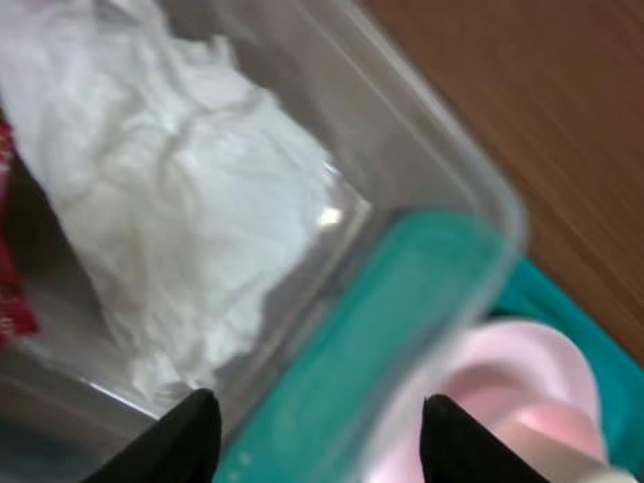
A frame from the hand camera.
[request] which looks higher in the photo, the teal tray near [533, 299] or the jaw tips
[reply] the teal tray near [533, 299]
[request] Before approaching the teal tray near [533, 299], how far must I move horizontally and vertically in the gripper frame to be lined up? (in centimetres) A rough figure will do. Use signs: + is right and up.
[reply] (14, -9)
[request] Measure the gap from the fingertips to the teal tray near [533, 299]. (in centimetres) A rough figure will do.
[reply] 26
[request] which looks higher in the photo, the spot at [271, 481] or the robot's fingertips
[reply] the robot's fingertips
